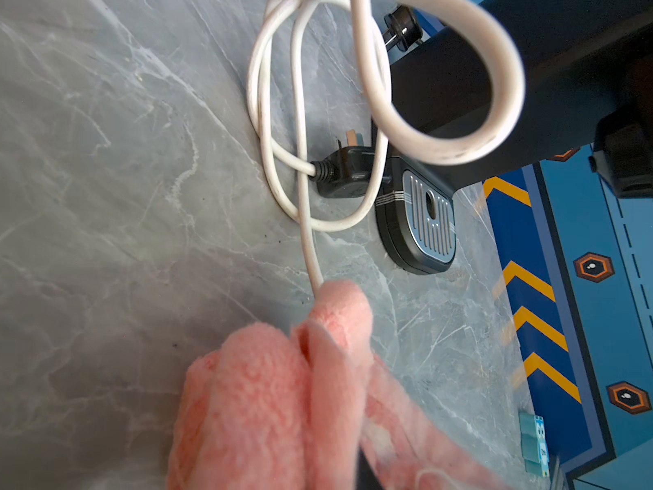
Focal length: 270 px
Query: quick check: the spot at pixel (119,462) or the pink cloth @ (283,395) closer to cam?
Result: The pink cloth @ (283,395)
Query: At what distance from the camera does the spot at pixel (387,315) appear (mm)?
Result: Roughly 240 mm
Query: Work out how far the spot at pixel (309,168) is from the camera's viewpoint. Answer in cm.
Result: Roughly 18.2 cm
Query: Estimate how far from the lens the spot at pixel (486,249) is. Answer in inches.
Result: Roughly 18.9 in
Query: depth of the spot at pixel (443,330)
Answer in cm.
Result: Roughly 31.4 cm
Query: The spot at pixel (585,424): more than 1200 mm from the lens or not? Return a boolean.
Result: False
